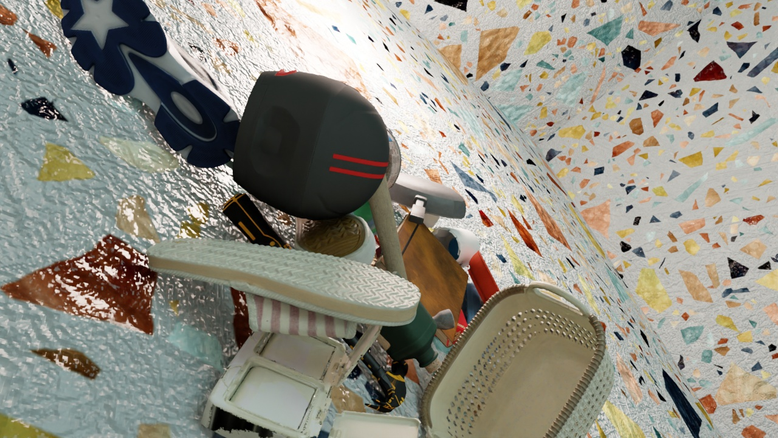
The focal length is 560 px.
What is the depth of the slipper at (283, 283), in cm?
51.7
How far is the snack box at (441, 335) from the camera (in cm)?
90.4
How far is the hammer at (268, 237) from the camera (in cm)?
67.1
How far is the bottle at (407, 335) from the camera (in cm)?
70.5
